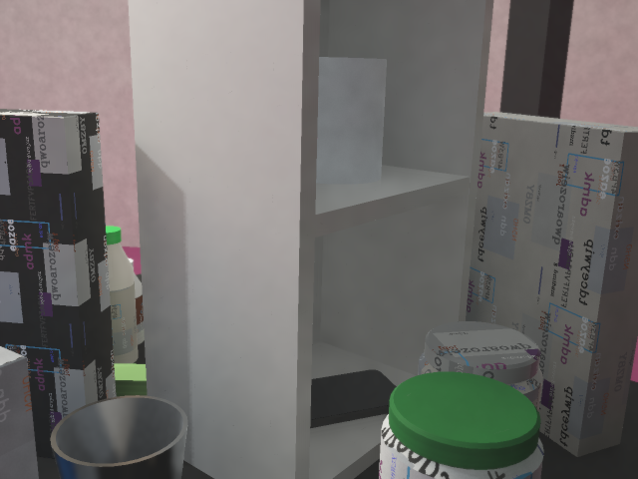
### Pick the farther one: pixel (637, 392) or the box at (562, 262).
Pixel (637, 392)

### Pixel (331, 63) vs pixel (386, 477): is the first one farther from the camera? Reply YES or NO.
YES

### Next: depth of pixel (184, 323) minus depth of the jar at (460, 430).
18.1 cm

